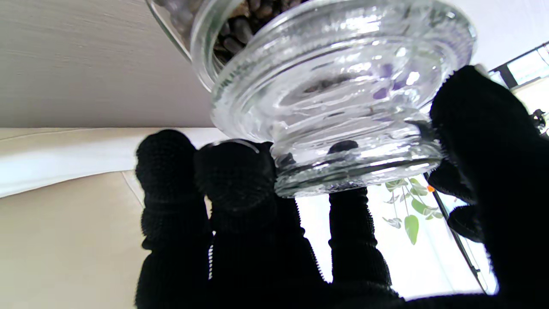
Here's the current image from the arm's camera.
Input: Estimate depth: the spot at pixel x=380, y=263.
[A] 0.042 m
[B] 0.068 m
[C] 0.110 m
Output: C
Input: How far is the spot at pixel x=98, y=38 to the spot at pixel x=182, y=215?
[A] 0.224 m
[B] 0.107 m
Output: A
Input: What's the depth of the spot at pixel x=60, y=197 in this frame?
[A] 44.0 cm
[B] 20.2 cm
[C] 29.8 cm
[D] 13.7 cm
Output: C
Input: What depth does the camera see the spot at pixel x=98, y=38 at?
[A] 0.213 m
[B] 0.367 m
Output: A
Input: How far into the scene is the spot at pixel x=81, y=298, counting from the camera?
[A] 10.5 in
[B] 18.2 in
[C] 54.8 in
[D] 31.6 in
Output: A
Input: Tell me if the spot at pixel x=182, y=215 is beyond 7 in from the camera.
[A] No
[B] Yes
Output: A
